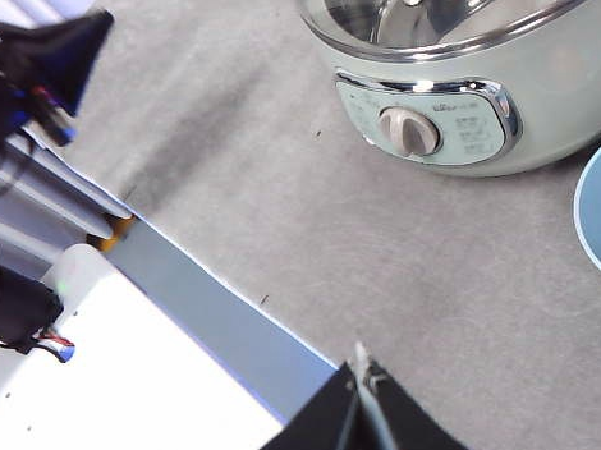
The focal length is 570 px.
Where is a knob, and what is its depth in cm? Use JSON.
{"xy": [409, 131], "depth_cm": 34.3}
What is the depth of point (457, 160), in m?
0.36
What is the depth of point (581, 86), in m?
0.32
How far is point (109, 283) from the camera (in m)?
0.54
